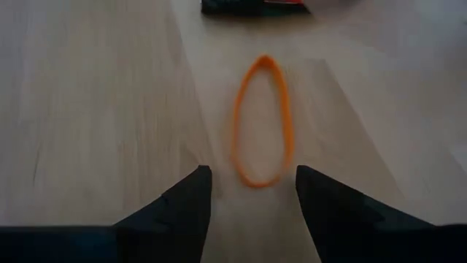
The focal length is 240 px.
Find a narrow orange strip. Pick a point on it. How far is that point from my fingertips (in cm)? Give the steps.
Where the fingertips would meet: at (257, 174), depth ≈ 11.0 cm
Narrow orange strip: at (265, 61), depth ≈ 13.7 cm
Forward = object depth - fingertip depth = 13.7 - 11.0 = 2.7 cm
Right of the fingertips ≈ 0.7 cm
Down from the fingertips ≈ -6.1 cm
Straight-line distance = √(forward² + right² + down²) = √(2.7² + 0.7² + (-6.1)²) = 6.7 cm
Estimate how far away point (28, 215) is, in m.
0.09
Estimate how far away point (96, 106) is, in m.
0.11
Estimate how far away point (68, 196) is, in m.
0.09
